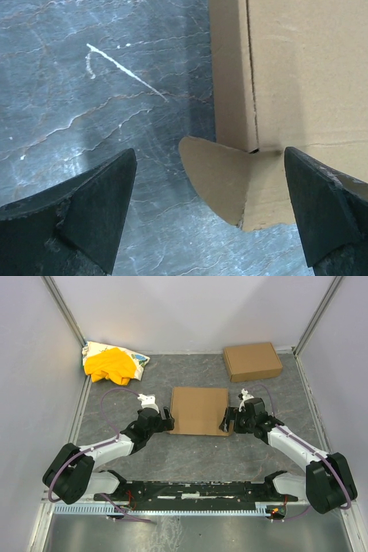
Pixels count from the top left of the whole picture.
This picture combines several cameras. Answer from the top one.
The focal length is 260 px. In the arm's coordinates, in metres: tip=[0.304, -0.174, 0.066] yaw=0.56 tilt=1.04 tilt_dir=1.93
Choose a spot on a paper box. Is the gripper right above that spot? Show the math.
Paper box: pixel (326, 62)
Where the gripper would land: (193, 154)
Offset right in the image ≈ 0.077 m
Offset up in the image ≈ 0.058 m
Image right, in the arm's axes = (cos(yaw), sin(yaw)) = (cos(0.56), sin(0.56)) = (0.847, 0.531)
Image up, in the arm's axes = (-sin(yaw), cos(yaw)) = (-0.531, 0.847)
Move = offset right · image right + offset up · image up = 0.077 · (0.847, 0.531) + 0.058 · (-0.531, 0.847) = (0.034, 0.090) m
Goal = tip + move = (0.304, -0.174) + (0.034, 0.090) = (0.338, -0.084) m
Length of the move = √(0.034² + 0.090²) = 0.096 m
Lined up (within 0.02 m)? 0.096 ≥ 0.02, so no
